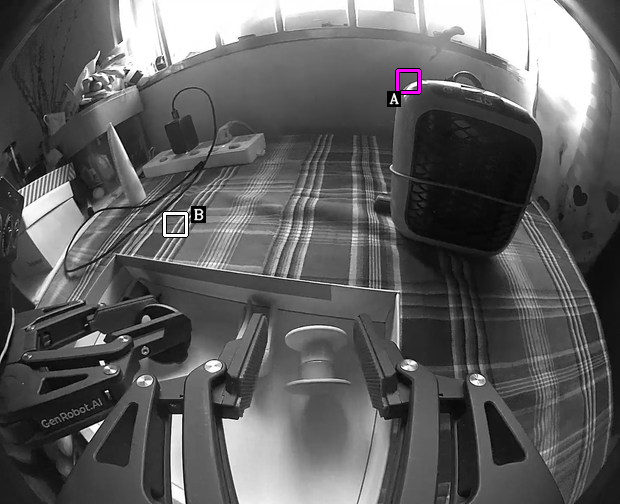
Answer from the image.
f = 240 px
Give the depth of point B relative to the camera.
Approx. 246 mm
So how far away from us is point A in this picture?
Approx. 326 mm
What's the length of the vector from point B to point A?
Approx. 460 mm
